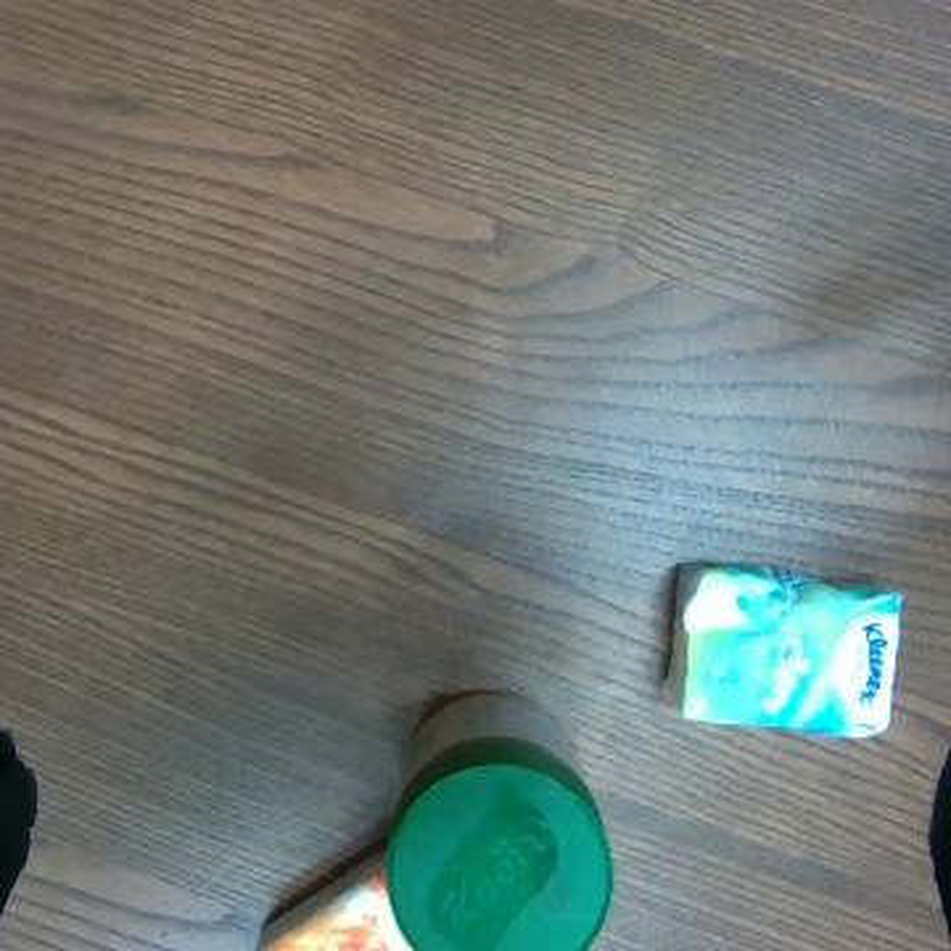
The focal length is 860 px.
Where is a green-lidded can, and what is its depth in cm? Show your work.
Position in the image: (500, 862)
Edge pixels: (394, 821), (600, 821)
Size in pixels = 600 - 394 = 206 px
True size: about 5.8 cm
Depth = focal length * true size / size in pixels = 860 * 5.8 / 206 = 24.2 cm
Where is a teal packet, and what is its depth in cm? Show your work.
Position in the image: (788, 643)
Edge pixels: (676, 638), (894, 662)
Size in pixels = sqrt((894 - 676)^2 + (662 - 638)^2) = 219 px
True size: about 7.5 cm
Depth = focal length * true size / size in pixels = 860 * 7.5 / 219 = 29.5 cm
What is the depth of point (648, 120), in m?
0.33
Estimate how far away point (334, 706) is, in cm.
32.6
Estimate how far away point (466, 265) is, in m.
0.33
